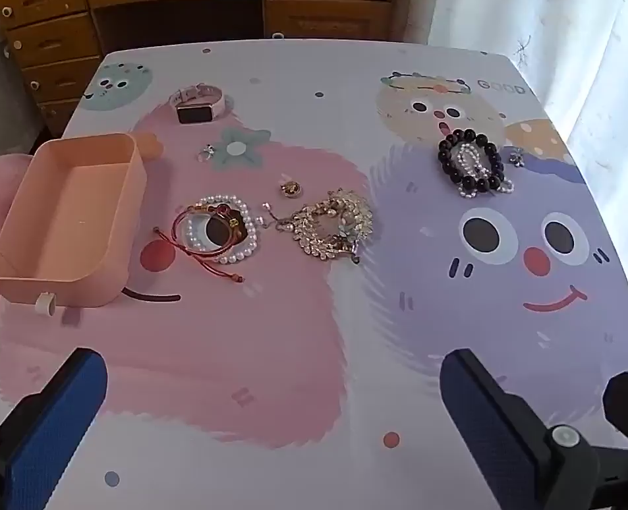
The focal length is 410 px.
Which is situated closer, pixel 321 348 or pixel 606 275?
pixel 321 348

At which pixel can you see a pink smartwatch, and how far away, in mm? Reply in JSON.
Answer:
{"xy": [198, 104], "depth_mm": 436}

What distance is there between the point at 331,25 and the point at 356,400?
1.030 metres

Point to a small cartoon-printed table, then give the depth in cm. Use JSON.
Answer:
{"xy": [285, 473], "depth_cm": 26.8}

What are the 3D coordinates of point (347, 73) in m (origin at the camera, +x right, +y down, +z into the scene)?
(0.050, -0.250, 0.518)

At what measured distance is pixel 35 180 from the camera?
354 mm

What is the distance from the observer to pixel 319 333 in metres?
0.327

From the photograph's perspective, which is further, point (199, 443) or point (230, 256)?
point (230, 256)

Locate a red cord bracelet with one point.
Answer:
[215, 230]

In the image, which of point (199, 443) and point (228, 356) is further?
point (228, 356)

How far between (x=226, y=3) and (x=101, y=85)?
0.673 m

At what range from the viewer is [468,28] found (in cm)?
63.8

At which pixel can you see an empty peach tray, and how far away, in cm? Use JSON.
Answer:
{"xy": [67, 223], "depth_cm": 36.6}

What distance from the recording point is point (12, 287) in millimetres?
288

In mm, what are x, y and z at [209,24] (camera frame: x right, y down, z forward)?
(-304, -689, 1036)

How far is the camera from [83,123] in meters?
0.449

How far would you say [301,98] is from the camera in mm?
483

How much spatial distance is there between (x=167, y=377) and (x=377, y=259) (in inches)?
8.25

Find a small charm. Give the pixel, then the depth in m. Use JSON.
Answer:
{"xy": [208, 152], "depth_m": 0.422}

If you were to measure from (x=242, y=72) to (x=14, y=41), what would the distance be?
1.056 m

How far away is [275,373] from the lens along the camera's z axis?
12.09 inches

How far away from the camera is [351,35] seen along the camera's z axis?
1.035 m
